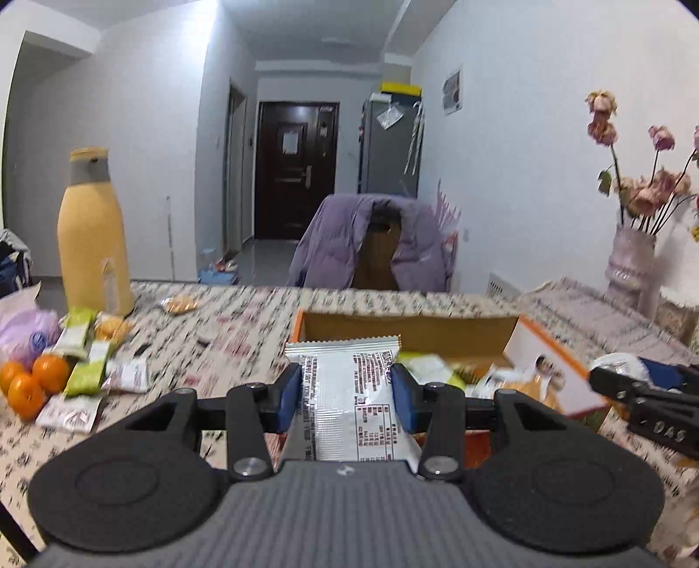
Comparing how far the surface at (75, 282) and the surface at (520, 237) are from the camera, the farther is the surface at (520, 237).
The distance from the camera to the surface at (381, 47) exceeds that to the surface at (477, 450) by 2.89 meters.
As the crow flies, the surface at (381, 47) to the surface at (484, 126) is 2.52 meters.
Between the surface at (101, 93) and the surface at (621, 370), the object deeper in the scene is the surface at (101, 93).
The distance between the lens and the surface at (484, 126) is 1.60 meters.
